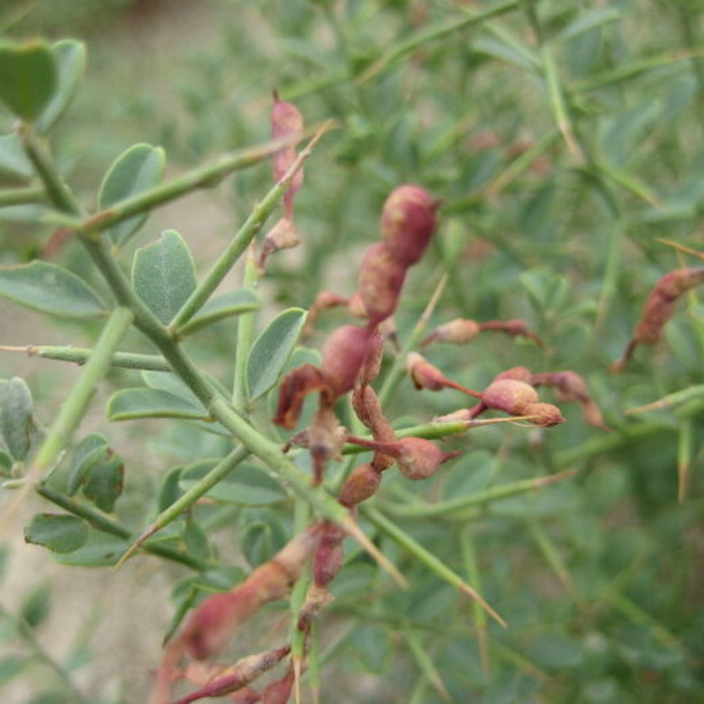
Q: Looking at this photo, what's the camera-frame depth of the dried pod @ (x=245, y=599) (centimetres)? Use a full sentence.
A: The range from the camera to the dried pod @ (x=245, y=599) is 11.6 cm.
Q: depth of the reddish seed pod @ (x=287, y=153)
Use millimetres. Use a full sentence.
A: Seen from the camera, the reddish seed pod @ (x=287, y=153) lies at a depth of 148 mm.
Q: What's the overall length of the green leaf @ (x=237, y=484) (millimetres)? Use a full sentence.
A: The real-world length of the green leaf @ (x=237, y=484) comes to approximately 12 mm.
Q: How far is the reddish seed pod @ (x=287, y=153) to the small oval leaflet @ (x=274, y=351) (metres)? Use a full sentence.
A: As the crow flies, the reddish seed pod @ (x=287, y=153) to the small oval leaflet @ (x=274, y=351) is 0.022 m.
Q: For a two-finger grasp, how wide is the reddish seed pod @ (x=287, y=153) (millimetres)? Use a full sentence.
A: To fit around the reddish seed pod @ (x=287, y=153), the fingers should spread 3 mm.
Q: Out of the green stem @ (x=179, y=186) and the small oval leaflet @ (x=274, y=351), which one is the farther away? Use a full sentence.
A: Checking the green stem @ (x=179, y=186) against the small oval leaflet @ (x=274, y=351), the farther from the camera turns out to be the small oval leaflet.
